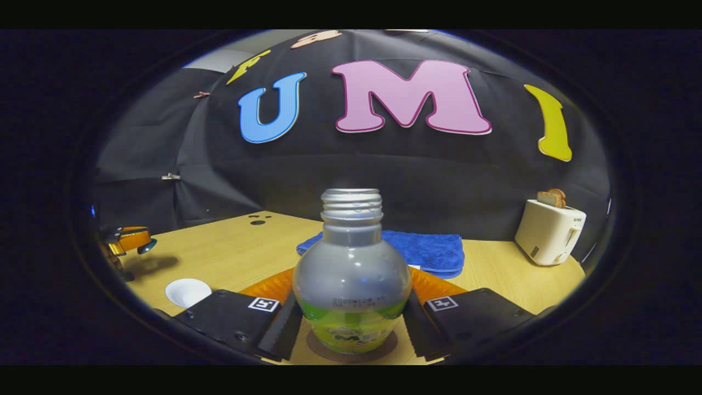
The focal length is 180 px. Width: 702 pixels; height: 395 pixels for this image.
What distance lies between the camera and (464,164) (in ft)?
1.118

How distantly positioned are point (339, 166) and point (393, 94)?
263 millimetres

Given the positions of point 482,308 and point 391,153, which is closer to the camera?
point 482,308

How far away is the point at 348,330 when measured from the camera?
0.081 m

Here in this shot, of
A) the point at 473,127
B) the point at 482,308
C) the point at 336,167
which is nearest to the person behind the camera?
the point at 482,308

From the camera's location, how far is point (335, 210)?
0.088m

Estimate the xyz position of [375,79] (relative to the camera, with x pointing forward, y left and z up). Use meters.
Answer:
(0.324, -0.070, 0.379)

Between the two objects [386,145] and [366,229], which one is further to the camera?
[386,145]

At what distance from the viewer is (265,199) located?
0.651 meters

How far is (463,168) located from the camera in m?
0.346

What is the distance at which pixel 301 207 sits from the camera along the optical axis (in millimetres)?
596

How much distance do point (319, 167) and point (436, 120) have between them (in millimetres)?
345

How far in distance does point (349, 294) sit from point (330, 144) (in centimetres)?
46.2

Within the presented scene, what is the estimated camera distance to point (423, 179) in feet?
1.310

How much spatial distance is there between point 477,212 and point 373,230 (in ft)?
1.386

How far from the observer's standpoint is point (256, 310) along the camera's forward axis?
0.068 meters

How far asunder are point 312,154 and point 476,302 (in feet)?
1.713

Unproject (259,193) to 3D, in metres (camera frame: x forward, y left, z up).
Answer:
(0.651, 0.347, 0.097)

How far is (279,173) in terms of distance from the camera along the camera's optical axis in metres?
0.569

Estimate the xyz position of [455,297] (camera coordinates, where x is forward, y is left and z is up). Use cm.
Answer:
(7.5, -5.9, -5.1)

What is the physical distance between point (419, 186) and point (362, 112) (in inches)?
9.97

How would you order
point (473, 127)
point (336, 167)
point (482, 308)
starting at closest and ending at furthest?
point (482, 308) < point (473, 127) < point (336, 167)

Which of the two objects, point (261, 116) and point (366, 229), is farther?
point (261, 116)
